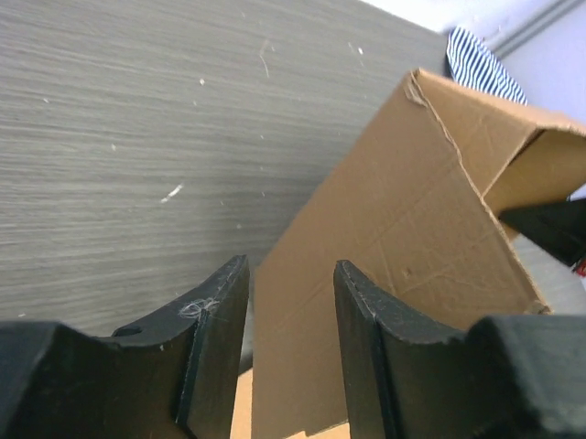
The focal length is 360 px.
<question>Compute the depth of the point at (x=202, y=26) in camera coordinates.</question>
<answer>Maybe 36.4 centimeters.</answer>
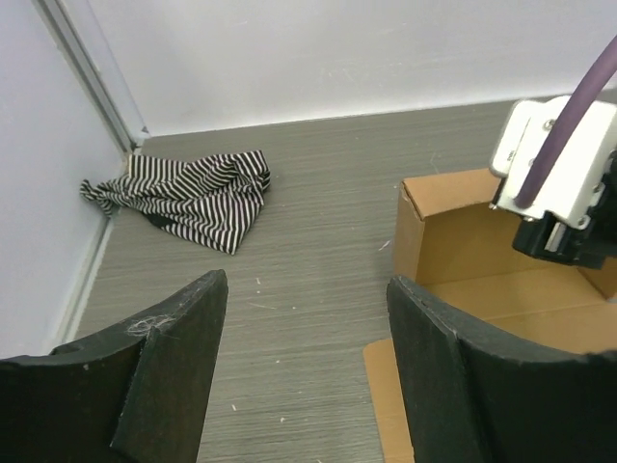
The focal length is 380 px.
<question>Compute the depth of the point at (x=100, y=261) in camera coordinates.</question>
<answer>Maybe 56.9 centimeters.</answer>
